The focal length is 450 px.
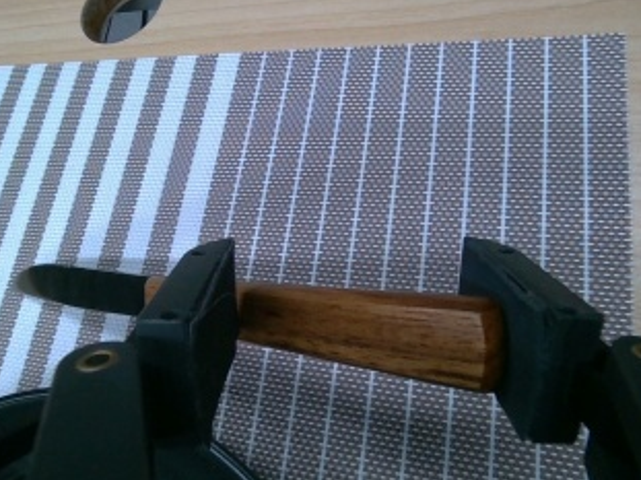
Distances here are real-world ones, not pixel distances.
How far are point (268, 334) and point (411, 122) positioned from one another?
10.8 cm

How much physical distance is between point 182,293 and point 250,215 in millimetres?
102

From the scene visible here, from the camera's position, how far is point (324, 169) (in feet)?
0.58

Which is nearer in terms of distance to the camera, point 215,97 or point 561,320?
point 561,320

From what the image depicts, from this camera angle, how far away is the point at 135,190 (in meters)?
0.20

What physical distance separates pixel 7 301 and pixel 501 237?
0.678 ft

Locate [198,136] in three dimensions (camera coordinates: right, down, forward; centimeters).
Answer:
(-5.3, -4.5, 19.6)

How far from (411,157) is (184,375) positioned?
0.413 ft

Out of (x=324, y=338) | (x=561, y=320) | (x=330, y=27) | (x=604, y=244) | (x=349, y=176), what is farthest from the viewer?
(x=330, y=27)

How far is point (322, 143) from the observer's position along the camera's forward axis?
0.18 metres

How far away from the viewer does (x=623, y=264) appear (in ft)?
0.47

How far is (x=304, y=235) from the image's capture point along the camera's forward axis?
0.560ft

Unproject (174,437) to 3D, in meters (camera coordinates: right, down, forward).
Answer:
(-0.024, 0.033, 0.073)

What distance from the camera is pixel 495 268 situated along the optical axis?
0.285 ft

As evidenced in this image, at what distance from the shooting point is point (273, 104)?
19.2cm

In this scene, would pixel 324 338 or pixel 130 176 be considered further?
pixel 130 176

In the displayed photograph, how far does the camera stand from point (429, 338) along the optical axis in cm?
8.4

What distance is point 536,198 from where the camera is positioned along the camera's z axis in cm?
15.5

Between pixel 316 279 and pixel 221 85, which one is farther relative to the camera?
pixel 221 85

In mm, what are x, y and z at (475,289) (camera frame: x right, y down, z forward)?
(33, 10, 95)

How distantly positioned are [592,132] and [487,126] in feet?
0.11

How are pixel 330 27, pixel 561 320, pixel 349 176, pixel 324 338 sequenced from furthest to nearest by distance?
pixel 330 27 → pixel 349 176 → pixel 324 338 → pixel 561 320

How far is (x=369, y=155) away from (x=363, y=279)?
0.05 m
